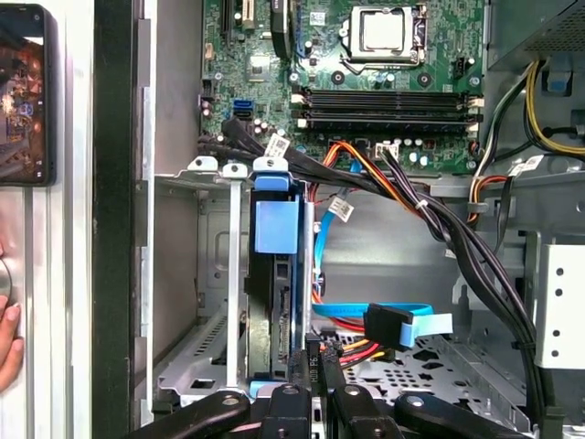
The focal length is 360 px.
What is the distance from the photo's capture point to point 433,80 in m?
0.312

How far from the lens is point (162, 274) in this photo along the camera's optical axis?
0.244m

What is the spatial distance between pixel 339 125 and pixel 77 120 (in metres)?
0.250

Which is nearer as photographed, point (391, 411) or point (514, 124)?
point (391, 411)

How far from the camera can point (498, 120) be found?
1.009 ft

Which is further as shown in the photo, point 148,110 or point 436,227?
point 436,227

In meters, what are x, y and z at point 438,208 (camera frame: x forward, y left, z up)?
(0.261, -0.105, 0.011)

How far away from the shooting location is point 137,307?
0.567ft

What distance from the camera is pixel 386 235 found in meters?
0.336

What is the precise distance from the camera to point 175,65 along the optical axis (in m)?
0.253

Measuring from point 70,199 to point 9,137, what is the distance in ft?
0.250

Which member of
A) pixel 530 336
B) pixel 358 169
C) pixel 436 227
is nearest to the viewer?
pixel 530 336

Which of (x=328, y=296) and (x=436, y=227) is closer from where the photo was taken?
(x=436, y=227)

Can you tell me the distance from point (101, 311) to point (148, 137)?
0.085 m

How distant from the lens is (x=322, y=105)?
30.6 centimetres

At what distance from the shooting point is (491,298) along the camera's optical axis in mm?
210

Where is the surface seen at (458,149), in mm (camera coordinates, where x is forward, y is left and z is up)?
(314, -145, 65)

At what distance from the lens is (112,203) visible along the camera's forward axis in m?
0.166

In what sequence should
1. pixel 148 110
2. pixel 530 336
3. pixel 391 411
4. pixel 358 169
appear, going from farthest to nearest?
pixel 358 169, pixel 530 336, pixel 148 110, pixel 391 411

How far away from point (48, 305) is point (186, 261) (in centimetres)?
17.1

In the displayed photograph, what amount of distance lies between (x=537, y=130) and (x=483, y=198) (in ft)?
0.213

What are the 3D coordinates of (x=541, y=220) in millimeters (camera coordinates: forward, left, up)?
(227, -158, 2)

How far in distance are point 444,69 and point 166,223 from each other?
26.4 cm
